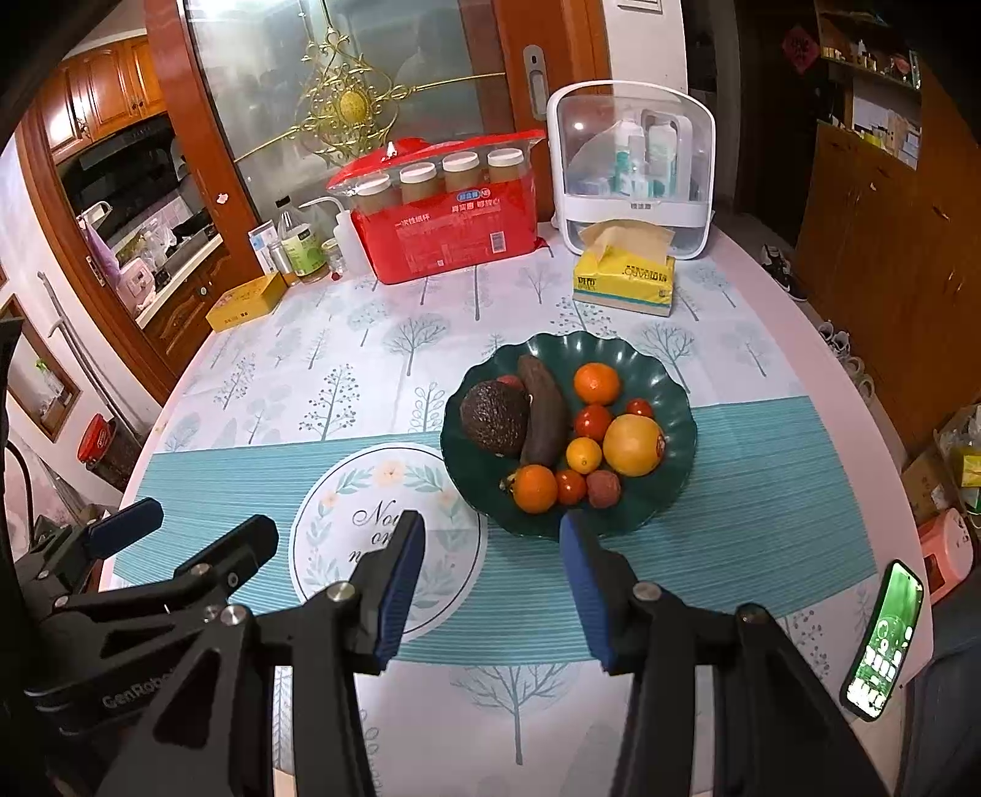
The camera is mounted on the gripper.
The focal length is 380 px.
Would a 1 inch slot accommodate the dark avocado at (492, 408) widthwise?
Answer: No
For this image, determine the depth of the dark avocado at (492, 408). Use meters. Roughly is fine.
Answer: 0.32 meters
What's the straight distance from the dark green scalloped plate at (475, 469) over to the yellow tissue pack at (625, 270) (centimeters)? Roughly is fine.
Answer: 32 centimeters
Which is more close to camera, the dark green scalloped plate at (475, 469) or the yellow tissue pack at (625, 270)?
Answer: The dark green scalloped plate
